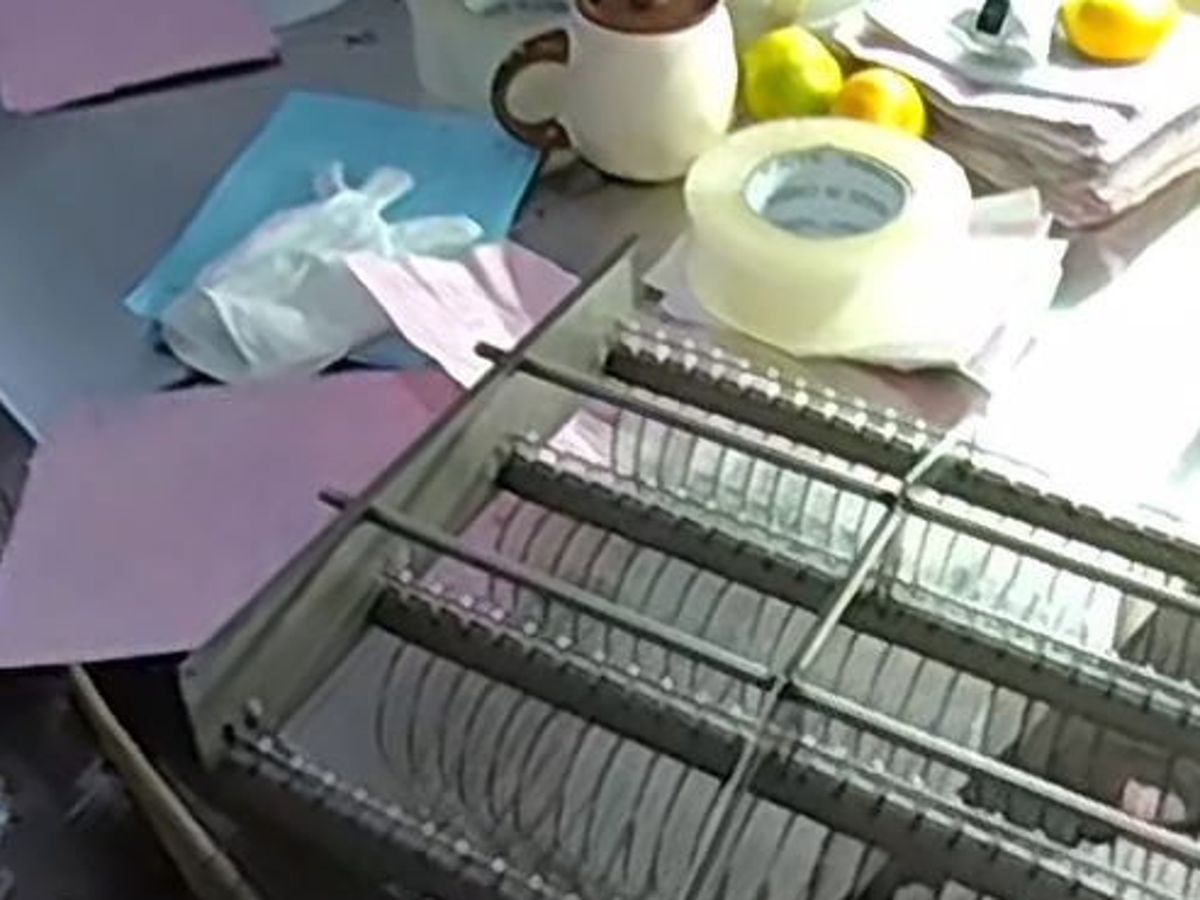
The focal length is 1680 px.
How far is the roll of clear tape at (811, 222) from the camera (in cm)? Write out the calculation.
Edge pixels: (685, 231), (967, 229)
Physical span ≈ 13.6 cm
Apparent span = sqrt((967 - 685)^2 + (231 - 229)^2) = 282 px
Depth = focal length * physical span / apparent span = 1680 * 13.6 / 282 = 81.0 cm
